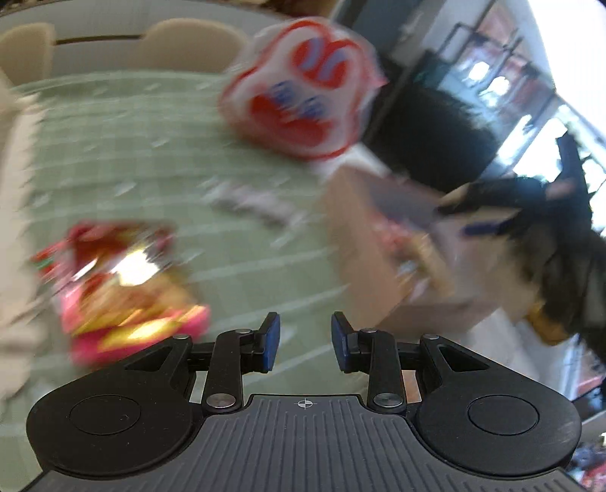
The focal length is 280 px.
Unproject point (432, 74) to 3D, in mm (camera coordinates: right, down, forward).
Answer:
(1031, -1408, 1774)

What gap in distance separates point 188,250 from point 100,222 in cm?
9.3

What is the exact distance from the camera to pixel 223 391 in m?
0.06

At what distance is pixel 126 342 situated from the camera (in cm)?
14.8

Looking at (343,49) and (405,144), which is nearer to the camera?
(343,49)

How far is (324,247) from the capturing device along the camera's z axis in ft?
1.03

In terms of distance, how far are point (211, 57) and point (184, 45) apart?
101mm

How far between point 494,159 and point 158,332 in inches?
80.93

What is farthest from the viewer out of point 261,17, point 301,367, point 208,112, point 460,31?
point 460,31

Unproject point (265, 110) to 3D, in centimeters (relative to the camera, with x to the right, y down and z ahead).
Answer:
(-5.3, -19.4, 35.8)

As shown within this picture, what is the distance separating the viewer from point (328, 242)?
32.3 centimetres

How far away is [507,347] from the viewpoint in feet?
1.05

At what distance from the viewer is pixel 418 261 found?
32.8 centimetres

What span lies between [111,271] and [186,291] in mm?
62

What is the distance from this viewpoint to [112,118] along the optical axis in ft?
1.04

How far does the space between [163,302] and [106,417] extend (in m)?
0.14

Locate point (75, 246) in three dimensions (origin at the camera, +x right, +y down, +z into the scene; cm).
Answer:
(-18.5, -0.3, 17.4)

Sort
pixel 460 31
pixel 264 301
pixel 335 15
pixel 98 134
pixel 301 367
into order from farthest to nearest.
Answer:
pixel 460 31 → pixel 335 15 → pixel 98 134 → pixel 264 301 → pixel 301 367

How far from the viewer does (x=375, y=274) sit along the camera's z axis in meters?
0.26

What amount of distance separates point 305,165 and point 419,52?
2161 mm

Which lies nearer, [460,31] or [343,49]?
[343,49]

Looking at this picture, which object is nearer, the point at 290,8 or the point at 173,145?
the point at 173,145

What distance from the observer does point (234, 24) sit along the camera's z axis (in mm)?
910
